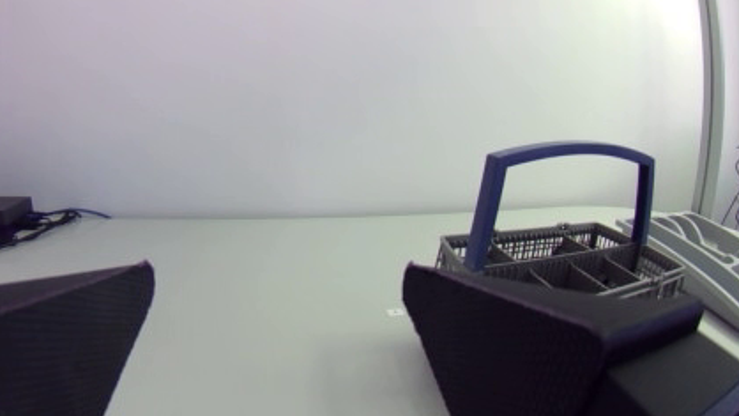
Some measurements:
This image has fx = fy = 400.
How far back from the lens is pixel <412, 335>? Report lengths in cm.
41.9
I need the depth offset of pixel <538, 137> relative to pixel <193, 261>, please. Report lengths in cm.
34.0
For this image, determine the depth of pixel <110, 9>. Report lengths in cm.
59.2
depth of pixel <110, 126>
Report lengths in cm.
66.1
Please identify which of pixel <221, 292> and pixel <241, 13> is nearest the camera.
pixel <221, 292>
